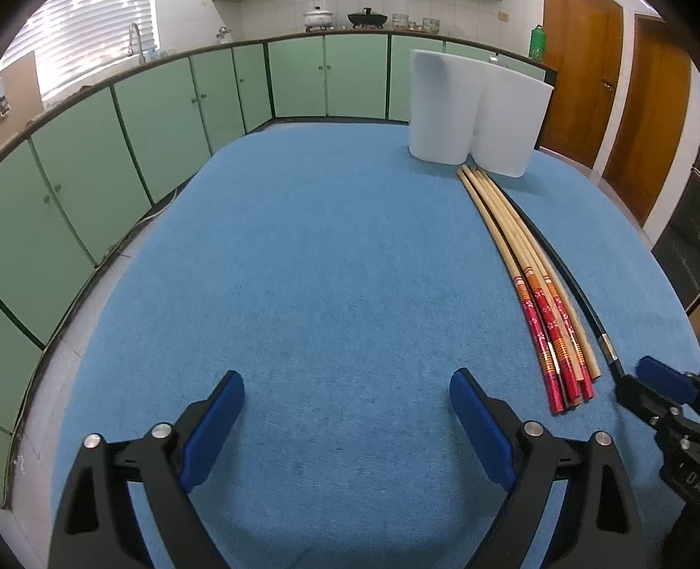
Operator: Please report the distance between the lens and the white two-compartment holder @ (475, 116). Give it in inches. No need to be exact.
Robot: 9 inches
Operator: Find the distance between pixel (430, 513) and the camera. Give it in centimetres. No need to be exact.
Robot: 8 centimetres
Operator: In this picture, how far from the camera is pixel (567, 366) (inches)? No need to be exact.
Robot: 4 inches
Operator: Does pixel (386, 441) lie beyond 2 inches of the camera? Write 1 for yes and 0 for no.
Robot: 1
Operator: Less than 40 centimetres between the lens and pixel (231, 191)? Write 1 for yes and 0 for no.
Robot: 1
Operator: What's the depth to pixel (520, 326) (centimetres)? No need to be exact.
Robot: 14 centimetres
